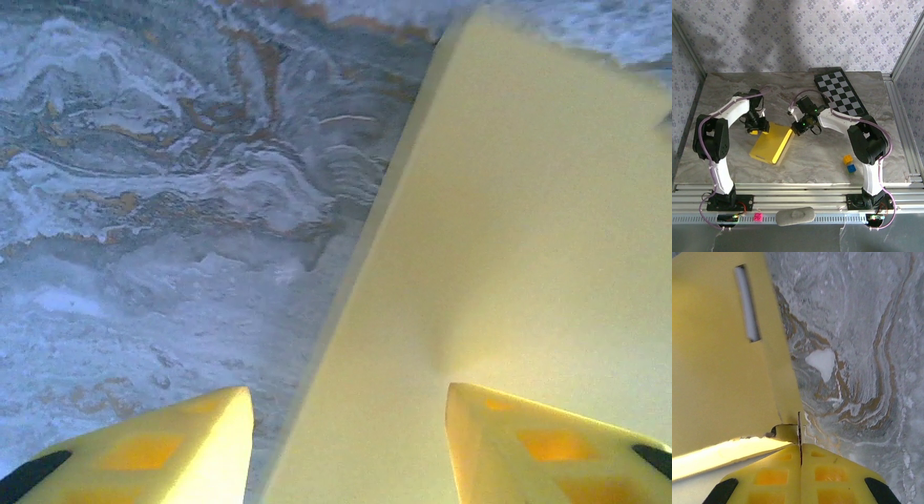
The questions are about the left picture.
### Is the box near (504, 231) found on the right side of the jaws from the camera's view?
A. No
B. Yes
B

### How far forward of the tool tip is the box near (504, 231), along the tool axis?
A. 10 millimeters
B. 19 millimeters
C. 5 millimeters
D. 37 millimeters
D

